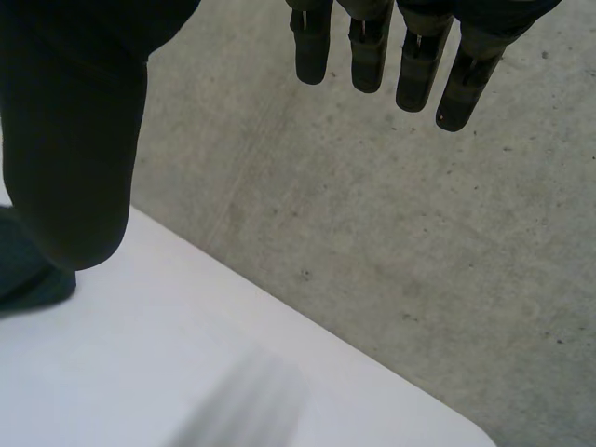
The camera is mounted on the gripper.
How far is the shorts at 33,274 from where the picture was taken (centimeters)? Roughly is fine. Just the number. 42
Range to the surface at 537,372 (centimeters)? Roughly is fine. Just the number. 63
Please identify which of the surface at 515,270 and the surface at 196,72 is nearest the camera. surface at 515,270
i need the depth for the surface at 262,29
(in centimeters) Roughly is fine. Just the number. 68
